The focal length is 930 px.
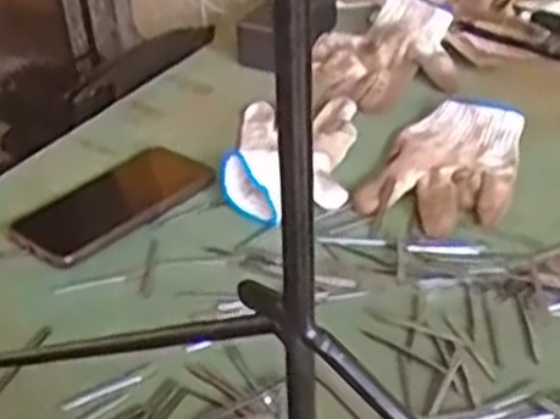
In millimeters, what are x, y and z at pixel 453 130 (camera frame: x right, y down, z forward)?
(151, -69, 823)

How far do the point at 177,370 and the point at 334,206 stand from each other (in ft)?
0.674

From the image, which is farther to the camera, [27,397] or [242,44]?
[242,44]

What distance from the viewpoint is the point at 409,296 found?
65.8cm

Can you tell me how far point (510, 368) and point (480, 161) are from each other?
0.239m

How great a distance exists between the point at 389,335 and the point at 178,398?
14.8 centimetres

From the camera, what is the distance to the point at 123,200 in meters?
0.816

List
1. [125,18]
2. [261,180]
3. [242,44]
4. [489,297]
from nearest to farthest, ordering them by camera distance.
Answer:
[489,297], [261,180], [242,44], [125,18]

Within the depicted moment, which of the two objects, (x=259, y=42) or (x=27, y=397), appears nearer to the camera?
(x=27, y=397)

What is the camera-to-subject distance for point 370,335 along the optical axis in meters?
0.632

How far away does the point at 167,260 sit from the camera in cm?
70.2

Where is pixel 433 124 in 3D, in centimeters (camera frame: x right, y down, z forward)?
(13.6, -7.5, 83.5)

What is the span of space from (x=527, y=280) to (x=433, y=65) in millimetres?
330

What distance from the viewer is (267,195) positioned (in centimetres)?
73.2

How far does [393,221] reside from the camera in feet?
2.415

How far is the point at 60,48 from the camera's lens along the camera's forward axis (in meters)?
1.692

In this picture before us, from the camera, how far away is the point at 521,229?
73.6 centimetres

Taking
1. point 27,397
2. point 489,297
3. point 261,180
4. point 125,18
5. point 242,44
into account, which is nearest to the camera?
point 27,397

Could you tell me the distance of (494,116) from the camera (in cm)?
83.0

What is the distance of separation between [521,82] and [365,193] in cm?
24.9

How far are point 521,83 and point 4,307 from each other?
20.47 inches

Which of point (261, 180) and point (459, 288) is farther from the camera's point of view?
point (261, 180)

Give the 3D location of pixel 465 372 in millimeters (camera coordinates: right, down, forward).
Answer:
(116, 102, 592)
